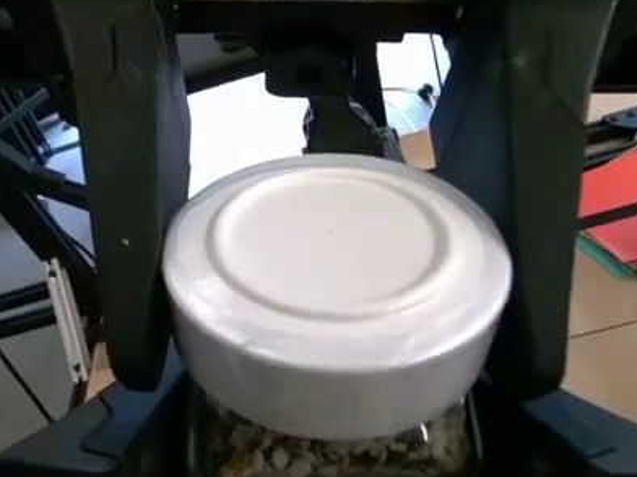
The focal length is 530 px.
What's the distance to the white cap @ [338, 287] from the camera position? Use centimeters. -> roughly 6.3 centimeters
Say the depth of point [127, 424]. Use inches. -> roughly 2.5 inches
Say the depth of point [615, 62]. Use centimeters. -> roughly 13.7 centimeters
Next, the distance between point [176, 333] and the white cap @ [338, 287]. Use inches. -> roughly 0.9 inches
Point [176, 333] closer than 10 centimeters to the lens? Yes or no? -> yes
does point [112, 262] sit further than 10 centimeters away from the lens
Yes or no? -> no
